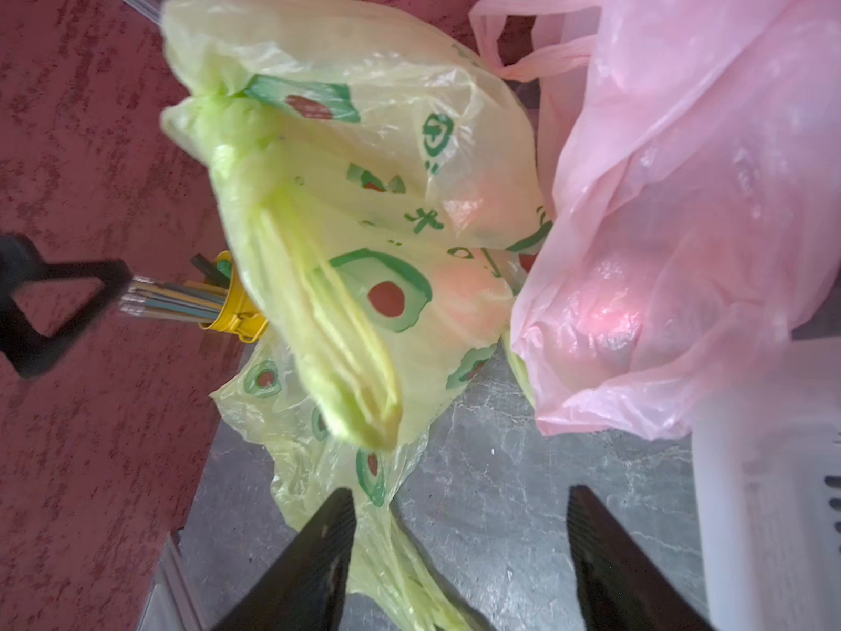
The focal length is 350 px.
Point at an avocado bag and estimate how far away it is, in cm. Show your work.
Pixel: (357, 134)
Endpoints: (232, 251), (519, 103)
Apparent size = sqrt((519 - 232)^2 + (251 - 103)^2) = 323 px
Actual size: about 13.9 cm
Depth = focal length * actual size / apparent size = 350 * 13.9 / 323 = 15.1 cm
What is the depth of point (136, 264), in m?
0.52
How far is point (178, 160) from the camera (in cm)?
53.4
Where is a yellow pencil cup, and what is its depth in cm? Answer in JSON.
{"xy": [241, 321], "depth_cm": 42.3}
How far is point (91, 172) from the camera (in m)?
0.47
